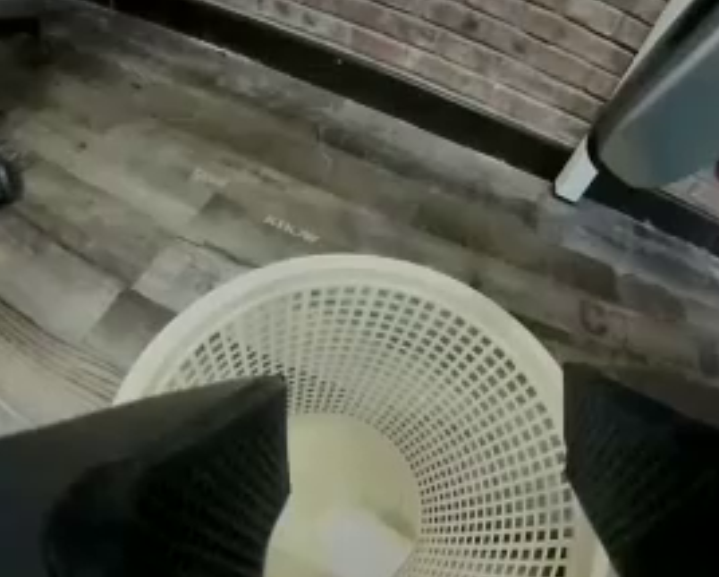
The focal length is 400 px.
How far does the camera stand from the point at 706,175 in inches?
27.00

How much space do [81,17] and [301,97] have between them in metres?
0.628

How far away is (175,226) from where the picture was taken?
0.553 meters

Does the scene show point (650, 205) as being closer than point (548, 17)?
No

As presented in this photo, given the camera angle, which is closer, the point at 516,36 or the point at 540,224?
the point at 516,36

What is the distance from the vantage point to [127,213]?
0.545 metres

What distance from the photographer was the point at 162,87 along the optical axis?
2.311ft

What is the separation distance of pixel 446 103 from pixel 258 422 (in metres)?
0.815

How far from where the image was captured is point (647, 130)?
7.9 centimetres

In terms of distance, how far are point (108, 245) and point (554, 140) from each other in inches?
32.69

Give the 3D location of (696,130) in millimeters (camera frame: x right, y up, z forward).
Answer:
(81, 34, 72)

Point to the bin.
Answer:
(446, 358)

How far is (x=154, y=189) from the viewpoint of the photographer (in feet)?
1.892

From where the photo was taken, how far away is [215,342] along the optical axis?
248mm

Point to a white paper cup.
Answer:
(342, 554)

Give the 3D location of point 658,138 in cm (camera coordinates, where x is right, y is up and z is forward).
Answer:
(7.5, 3.4, 7.9)

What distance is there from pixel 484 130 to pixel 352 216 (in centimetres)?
37.6

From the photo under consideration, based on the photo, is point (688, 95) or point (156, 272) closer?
point (688, 95)

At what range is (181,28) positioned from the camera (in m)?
0.810
